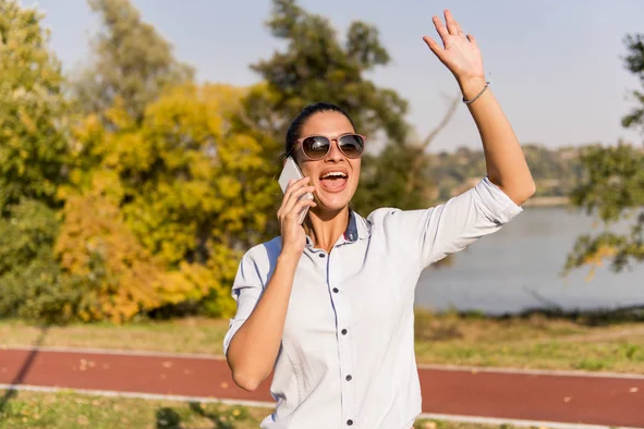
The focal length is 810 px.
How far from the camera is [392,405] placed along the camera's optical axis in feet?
7.79

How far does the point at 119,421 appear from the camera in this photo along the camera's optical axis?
8054mm

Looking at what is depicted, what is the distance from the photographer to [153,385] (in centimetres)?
1037

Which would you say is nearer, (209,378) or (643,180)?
(209,378)

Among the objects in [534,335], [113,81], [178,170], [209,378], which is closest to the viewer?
[209,378]

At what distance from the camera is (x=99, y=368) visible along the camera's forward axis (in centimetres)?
1171

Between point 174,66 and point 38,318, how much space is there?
23.8 metres

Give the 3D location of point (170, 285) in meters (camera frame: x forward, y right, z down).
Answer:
(23.03, -4.30, 2.02)

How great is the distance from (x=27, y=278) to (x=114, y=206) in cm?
301

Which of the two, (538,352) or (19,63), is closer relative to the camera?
(538,352)

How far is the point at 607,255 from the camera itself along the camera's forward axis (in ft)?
68.5

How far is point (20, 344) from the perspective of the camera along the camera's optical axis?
14.4 meters

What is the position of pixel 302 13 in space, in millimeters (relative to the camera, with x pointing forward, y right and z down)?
(26930, -651, -6674)

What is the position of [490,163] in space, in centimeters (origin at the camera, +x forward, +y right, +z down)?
(243, 51, -15)

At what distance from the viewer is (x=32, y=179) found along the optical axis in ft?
79.1

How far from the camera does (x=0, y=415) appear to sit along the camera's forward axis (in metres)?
7.92

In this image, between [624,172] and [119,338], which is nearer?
[119,338]

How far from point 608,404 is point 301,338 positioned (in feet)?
23.5

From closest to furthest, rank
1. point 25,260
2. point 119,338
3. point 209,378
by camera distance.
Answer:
1. point 209,378
2. point 119,338
3. point 25,260

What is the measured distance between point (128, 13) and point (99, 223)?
75.9 feet

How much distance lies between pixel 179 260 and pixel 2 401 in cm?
1862

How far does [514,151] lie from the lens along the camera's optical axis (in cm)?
238

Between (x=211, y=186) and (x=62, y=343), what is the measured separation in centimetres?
1227
